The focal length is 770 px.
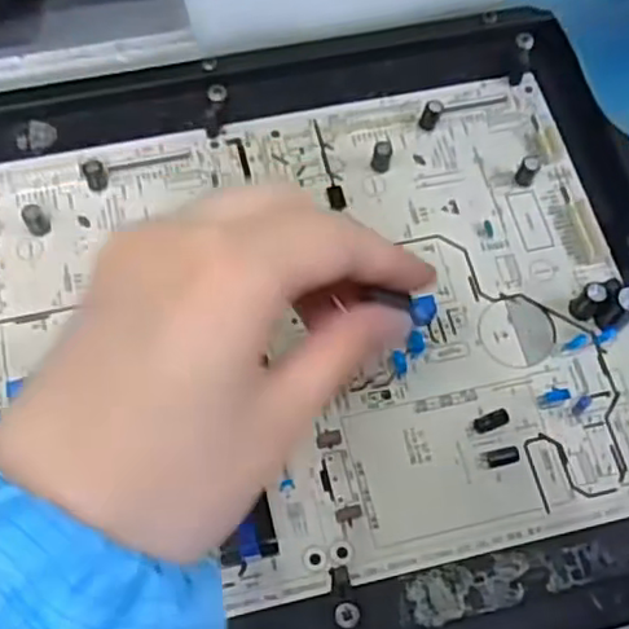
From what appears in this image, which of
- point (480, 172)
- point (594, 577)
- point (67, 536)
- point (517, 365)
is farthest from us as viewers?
point (480, 172)

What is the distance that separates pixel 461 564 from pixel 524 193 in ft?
0.519

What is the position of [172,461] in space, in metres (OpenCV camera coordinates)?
(-0.029, 0.030, 0.157)

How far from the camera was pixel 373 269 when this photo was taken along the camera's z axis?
0.662 ft

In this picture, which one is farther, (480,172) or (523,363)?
(480,172)

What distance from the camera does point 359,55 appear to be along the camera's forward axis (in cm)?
35.0

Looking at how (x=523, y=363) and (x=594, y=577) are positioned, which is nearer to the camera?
(x=594, y=577)

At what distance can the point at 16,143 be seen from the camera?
0.325 metres

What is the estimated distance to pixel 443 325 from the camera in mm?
306

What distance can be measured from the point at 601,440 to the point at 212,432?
18.4 centimetres

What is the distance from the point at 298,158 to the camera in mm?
333

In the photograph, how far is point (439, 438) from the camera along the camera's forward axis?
28.7cm

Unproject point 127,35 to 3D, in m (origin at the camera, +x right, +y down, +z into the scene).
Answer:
(-0.081, -0.121, 0.343)

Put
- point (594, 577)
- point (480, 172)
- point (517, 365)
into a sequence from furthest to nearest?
point (480, 172) > point (517, 365) > point (594, 577)

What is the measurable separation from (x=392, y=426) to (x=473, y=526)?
0.152ft

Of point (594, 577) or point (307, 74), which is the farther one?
point (307, 74)

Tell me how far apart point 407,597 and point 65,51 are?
26.5cm

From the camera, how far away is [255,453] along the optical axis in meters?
0.176

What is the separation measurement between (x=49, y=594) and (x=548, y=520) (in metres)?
0.194

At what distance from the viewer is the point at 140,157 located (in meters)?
0.328

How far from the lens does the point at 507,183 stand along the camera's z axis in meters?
0.334

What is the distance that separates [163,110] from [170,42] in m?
0.033

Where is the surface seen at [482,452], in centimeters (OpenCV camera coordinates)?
(6.2, 5.1, 28.4)
